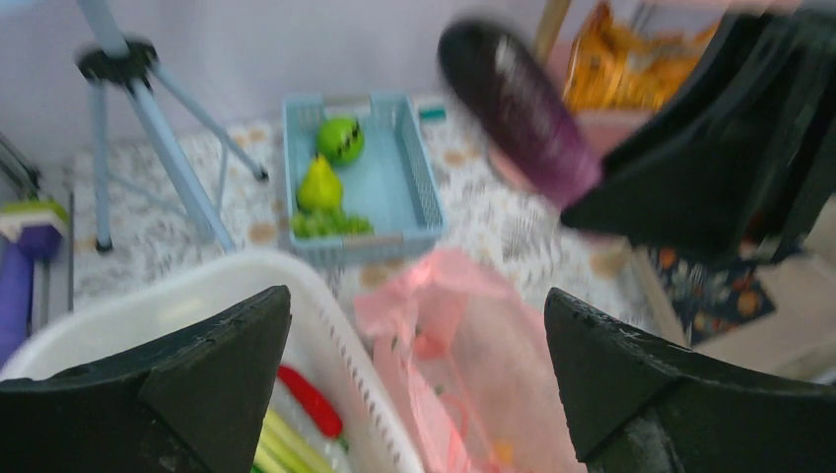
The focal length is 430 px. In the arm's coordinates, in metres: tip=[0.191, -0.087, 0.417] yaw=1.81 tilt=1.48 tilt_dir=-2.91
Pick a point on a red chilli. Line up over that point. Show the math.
Red chilli: pixel (306, 393)
Where the gripper would land: (377, 440)
Offset right in the image: about -0.082 m
Offset up in the image: about 0.065 m
Image right, in the arm's axes = (cos(yaw), sin(yaw)) = (cos(1.81), sin(1.81)) = (-0.237, 0.972)
Image up, in the arm's axes = (-sin(yaw), cos(yaw)) = (-0.972, -0.237)
Move = offset right * image right + offset up * image up = -0.082 * (-0.237, 0.972) + 0.065 * (-0.972, -0.237) = (-0.044, -0.095) m
Goal = tip + move = (0.191, -0.087) + (-0.044, -0.095) = (0.147, -0.182) m
Length of the move = sqrt((-0.044)^2 + (-0.095)^2) = 0.105 m
Lined up to begin with (within 0.02 m)? 0.105 >= 0.02, so no
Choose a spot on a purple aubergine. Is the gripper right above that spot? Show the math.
Purple aubergine: pixel (497, 79)
Where the gripper would land: (377, 440)
Offset right in the image: about 0.036 m
Offset up in the image: about 0.104 m
Image right, in the arm's axes = (cos(yaw), sin(yaw)) = (cos(1.81), sin(1.81)) = (-0.237, 0.972)
Image up, in the arm's axes = (-sin(yaw), cos(yaw)) = (-0.972, -0.237)
Move = offset right * image right + offset up * image up = 0.036 * (-0.237, 0.972) + 0.104 * (-0.972, -0.237) = (-0.110, 0.010) m
Goal = tip + move = (0.191, -0.087) + (-0.110, 0.010) = (0.081, -0.077) m
Length of the move = sqrt((-0.110)^2 + 0.010^2) = 0.110 m
Lined up (within 0.02 m)? 0.110 >= 0.02, so no
